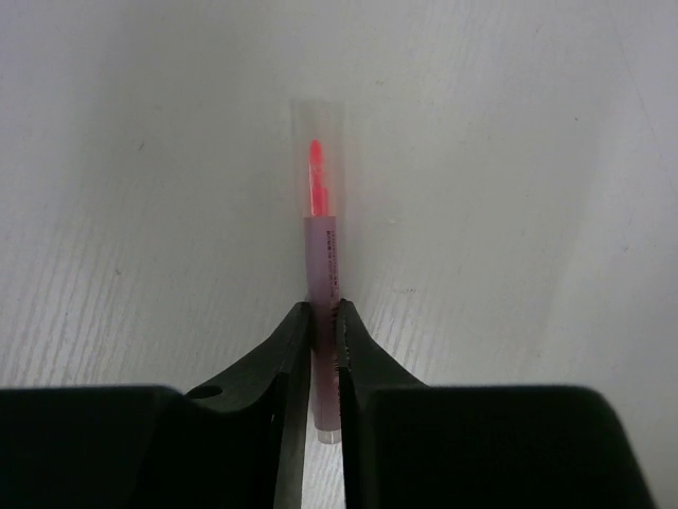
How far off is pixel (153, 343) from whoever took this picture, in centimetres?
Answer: 14.5 cm
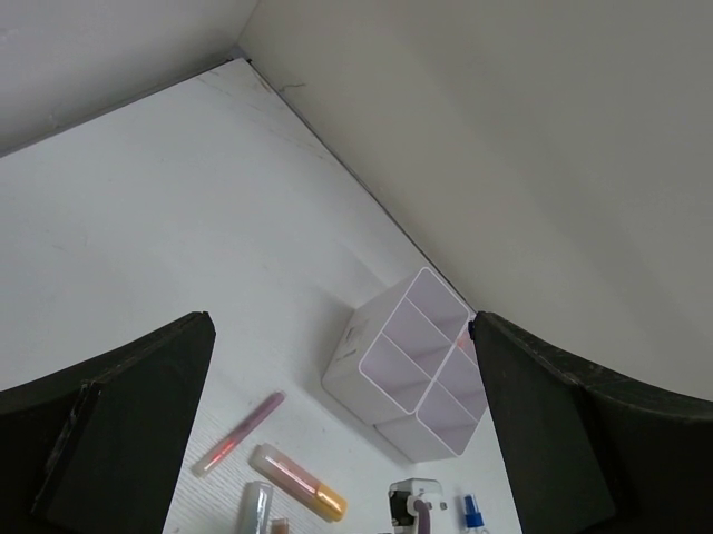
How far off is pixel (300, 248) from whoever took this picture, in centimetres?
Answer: 60.4 cm
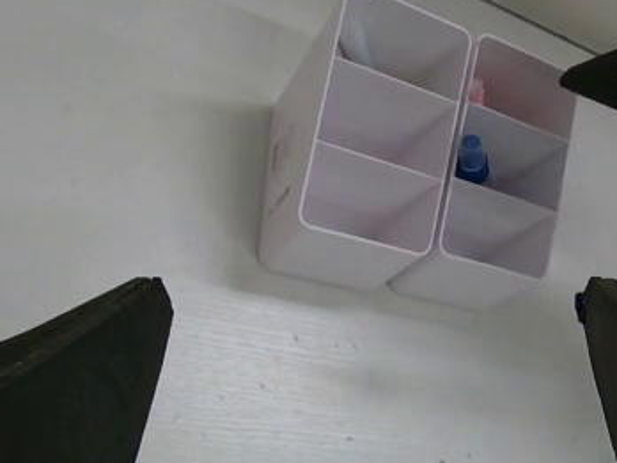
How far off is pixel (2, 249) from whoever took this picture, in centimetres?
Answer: 41.5 cm
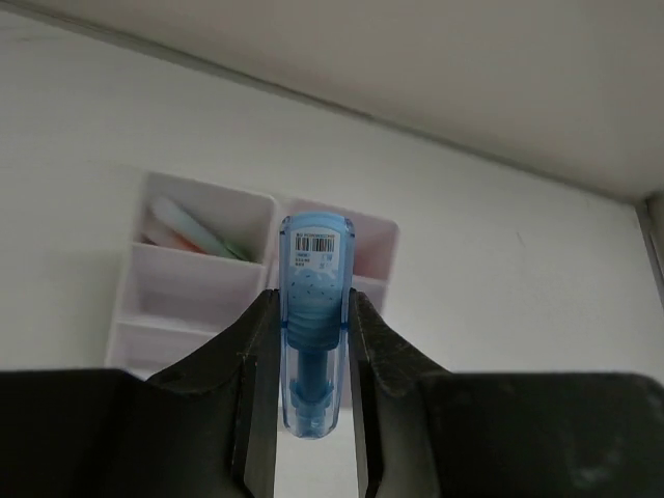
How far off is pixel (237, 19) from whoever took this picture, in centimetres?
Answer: 45.2 cm
